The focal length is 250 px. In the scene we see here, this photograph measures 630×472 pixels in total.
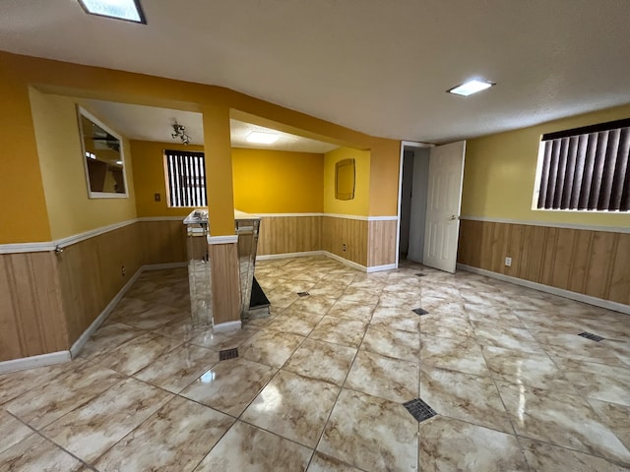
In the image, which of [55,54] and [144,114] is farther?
[144,114]

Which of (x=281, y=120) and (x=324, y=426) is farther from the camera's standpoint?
(x=281, y=120)

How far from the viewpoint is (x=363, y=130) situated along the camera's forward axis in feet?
12.0

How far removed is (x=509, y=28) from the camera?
1.43 m

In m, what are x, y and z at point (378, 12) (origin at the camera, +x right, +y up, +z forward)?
(0.33, 1.15, 1.31)

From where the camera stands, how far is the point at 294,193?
17.5 ft

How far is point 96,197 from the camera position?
266 centimetres

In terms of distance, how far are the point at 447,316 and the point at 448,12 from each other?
256 cm

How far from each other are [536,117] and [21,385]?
5353mm

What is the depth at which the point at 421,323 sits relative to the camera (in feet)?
8.43

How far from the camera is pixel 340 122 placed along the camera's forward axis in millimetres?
3248

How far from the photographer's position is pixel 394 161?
428cm

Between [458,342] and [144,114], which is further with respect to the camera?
[144,114]

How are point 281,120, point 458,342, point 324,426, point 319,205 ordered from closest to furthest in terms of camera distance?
point 324,426, point 458,342, point 281,120, point 319,205

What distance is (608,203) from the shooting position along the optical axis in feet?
9.35

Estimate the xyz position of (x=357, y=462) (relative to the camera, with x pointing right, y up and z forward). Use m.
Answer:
(0.20, -1.07, 1.20)

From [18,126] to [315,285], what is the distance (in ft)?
10.4

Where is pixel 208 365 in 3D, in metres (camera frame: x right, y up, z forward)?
(-0.80, -0.97, 1.91)

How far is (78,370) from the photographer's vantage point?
1.85m

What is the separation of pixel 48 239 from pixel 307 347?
209 centimetres

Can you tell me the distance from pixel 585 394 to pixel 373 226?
2978 millimetres

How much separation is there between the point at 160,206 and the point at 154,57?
3269mm

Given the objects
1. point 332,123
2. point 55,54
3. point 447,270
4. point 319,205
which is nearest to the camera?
point 55,54
